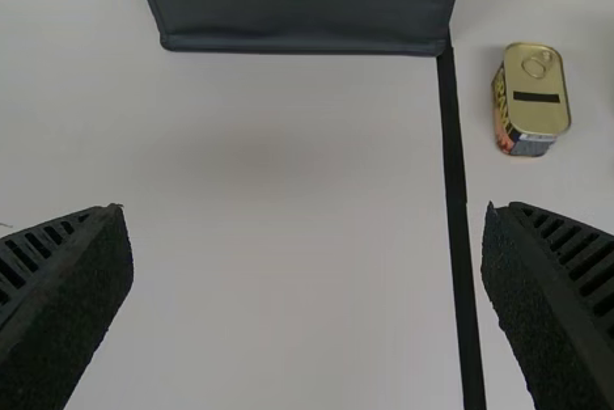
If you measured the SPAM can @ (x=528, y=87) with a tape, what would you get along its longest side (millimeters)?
I make the SPAM can @ (x=528, y=87) about 108 mm.
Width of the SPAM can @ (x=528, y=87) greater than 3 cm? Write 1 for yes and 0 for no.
1
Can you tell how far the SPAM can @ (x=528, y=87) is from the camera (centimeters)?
It's roughly 47.1 cm from the lens.
